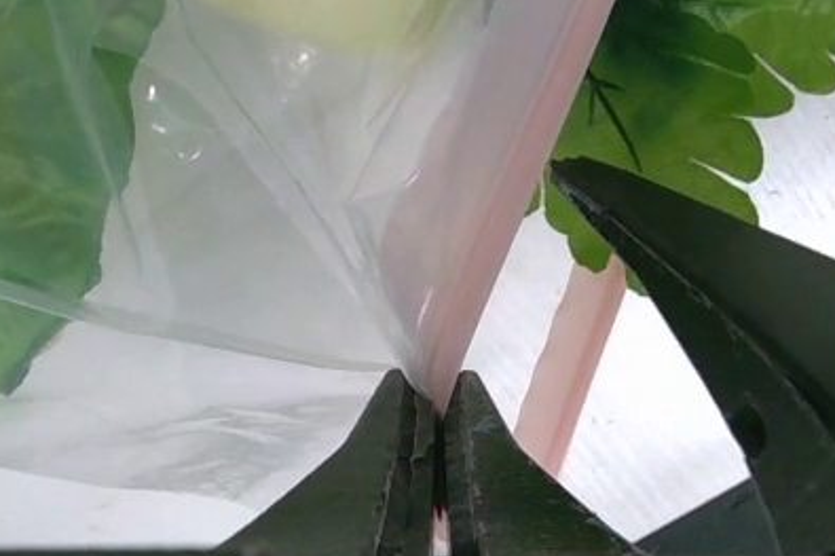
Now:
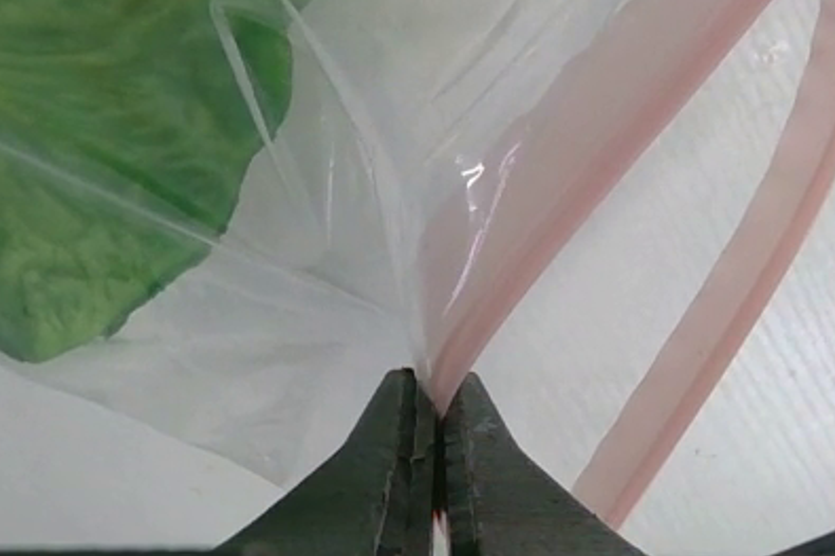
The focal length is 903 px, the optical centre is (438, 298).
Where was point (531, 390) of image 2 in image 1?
hidden
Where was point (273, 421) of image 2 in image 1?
[160, 449]
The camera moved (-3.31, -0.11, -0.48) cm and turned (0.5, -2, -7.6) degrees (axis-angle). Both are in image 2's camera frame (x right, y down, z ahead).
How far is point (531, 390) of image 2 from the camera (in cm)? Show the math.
In image 1: hidden, so can't triangulate
Depth ≈ 30.9 cm
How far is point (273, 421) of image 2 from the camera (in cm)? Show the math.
In image 1: (160, 449)
Lens distortion: small
Corrected for the turn = (160, 449) rotated by (-0.5, 2, 7.6) degrees = (176, 420)
Shift in x = 176 - 273 = -97 px
Pixels from centre = 176 - 438 = -262 px
Depth = (focal length * move right - pixels from centre * move ahead) / shift = (903 * (-3.31) - (-262) * (-0.48)) / (-97) = (-2988.93 - 125.76) / (-97) = -3114.69 / (-97) = 32.1 cm
